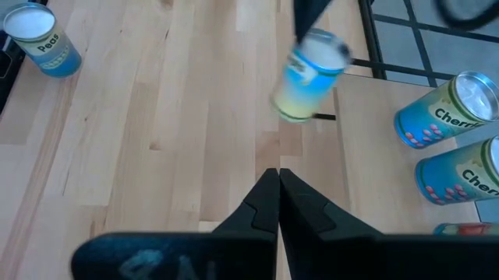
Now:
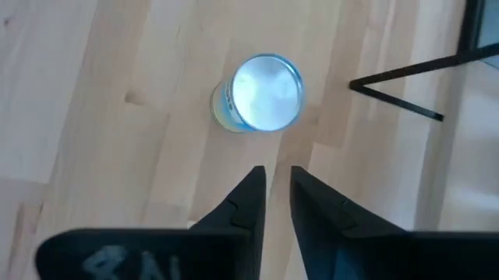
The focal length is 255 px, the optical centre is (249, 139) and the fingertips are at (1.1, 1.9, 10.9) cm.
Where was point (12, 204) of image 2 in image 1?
[87, 220]
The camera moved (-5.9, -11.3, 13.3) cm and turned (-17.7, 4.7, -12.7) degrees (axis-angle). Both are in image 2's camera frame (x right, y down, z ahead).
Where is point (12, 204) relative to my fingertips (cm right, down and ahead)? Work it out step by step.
In image 1: (87, 220)
Lens distortion: small
With the camera's turn undone = (87, 220) rotated by (17.7, -4.7, 12.7) degrees = (55, 101)
Disparity in y = 101 − 204 = -103 px
Pixels from centre = 101 − 139 = -38 px
Depth = (focal length × move down − pixels from centre × move ahead) ÷ disparity = (255 × (-11.3) − (-38) × 13.3) ÷ (-103) = (-2881.5 − (-505.4)) ÷ (-103) = -2376.1 ÷ (-103) = 23.1 cm
Right of the camera ≈ -21.7 cm
Down from the camera ≈ 5.9 cm
From the fingertips = (right, down, depth) − fingertips = (-21.7, 5.9, 23.1) − (1.1, 1.9, 10.9) = (-22.8, 4.0, 12.2) cm
Would the fingertips close on that exact spot? no
